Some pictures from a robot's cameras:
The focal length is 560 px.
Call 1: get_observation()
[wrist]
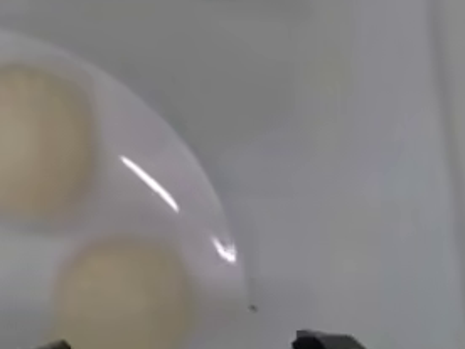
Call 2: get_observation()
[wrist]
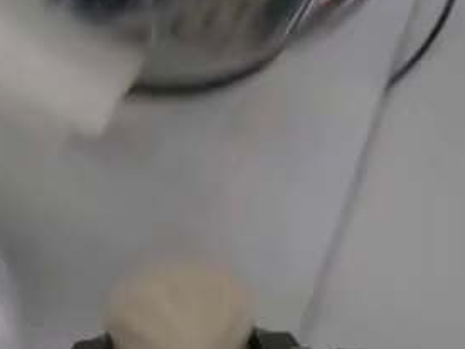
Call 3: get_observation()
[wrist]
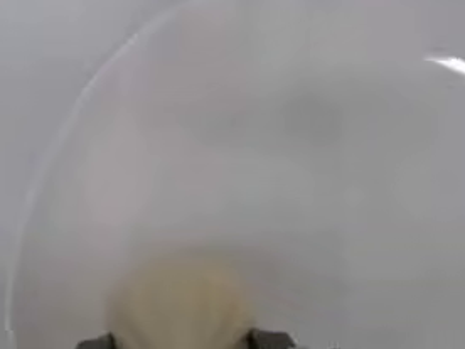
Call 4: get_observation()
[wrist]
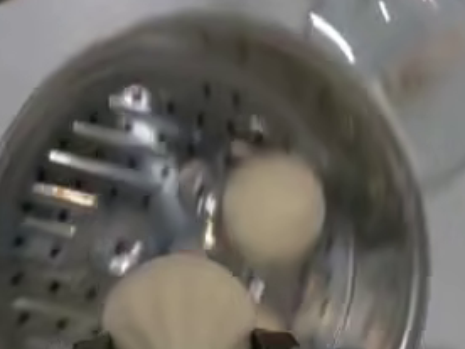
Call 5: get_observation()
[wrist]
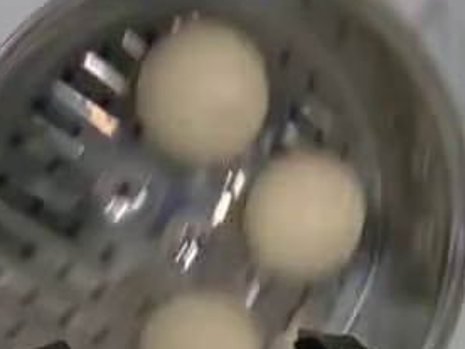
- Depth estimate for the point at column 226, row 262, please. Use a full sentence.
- From where the picture was taken, the point at column 226, row 262 is about 34.9 cm away.
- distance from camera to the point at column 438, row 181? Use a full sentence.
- From where the picture was taken, the point at column 438, row 181 is about 34.7 cm away.
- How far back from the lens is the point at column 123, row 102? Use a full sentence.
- Seen from the camera, the point at column 123, row 102 lies at a depth of 31.4 cm.
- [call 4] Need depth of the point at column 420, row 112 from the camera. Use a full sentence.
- The distance from the camera to the point at column 420, row 112 comes out to 69.0 cm.
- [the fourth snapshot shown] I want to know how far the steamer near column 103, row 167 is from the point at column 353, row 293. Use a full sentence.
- The distance from the steamer near column 103, row 167 to the point at column 353, row 293 is 21.5 cm.
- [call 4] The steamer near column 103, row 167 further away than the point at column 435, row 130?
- no
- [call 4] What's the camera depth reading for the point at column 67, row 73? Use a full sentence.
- The point at column 67, row 73 appears at a camera distance of 29.1 cm.
